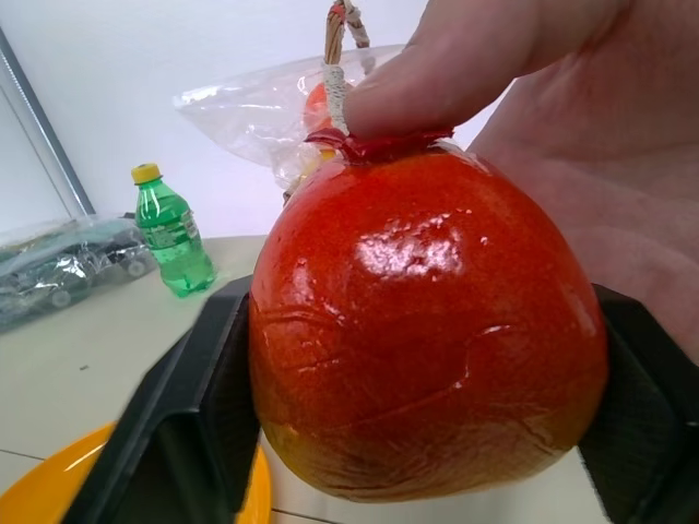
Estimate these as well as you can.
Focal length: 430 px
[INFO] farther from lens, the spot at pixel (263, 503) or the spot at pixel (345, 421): spot at pixel (263, 503)
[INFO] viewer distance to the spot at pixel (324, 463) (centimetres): 6.4
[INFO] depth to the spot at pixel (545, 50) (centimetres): 7.7
